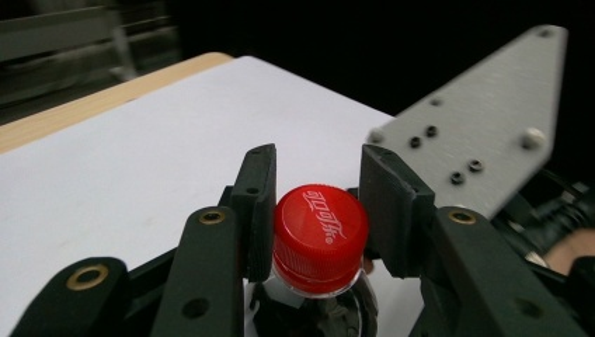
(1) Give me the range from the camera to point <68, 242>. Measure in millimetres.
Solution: 296
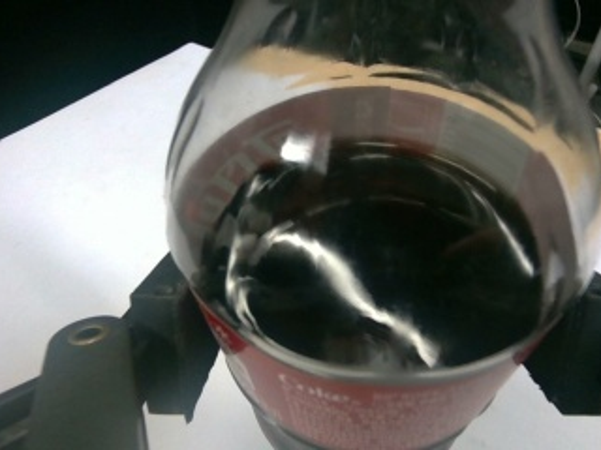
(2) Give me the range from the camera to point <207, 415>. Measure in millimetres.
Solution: 207
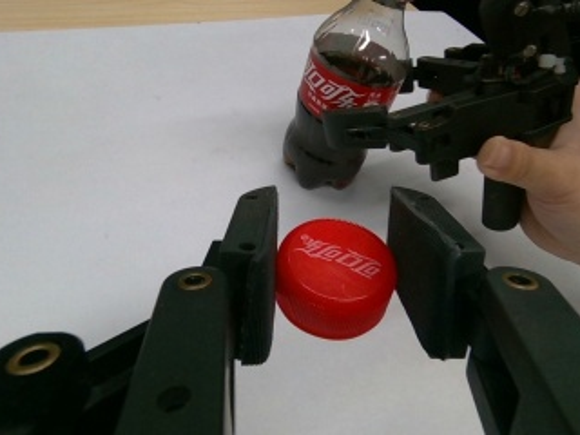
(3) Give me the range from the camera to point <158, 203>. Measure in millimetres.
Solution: 265
